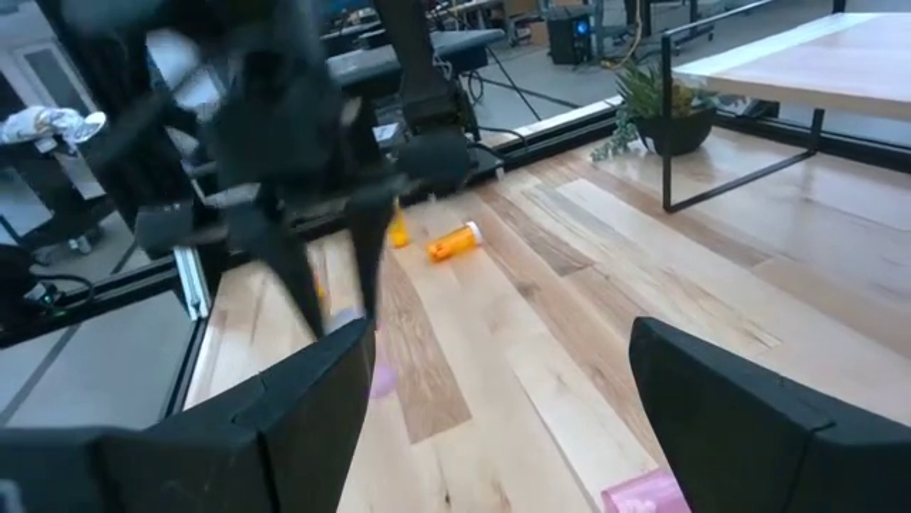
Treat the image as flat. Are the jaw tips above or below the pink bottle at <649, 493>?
above
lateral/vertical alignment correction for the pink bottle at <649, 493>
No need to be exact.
9 cm right; 15 cm down
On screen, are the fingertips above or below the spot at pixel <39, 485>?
above
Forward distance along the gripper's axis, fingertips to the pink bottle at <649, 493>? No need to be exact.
~9 cm
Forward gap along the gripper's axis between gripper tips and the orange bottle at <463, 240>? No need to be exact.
~40 cm
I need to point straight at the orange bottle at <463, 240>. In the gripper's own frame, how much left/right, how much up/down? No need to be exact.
1 cm left; 11 cm down
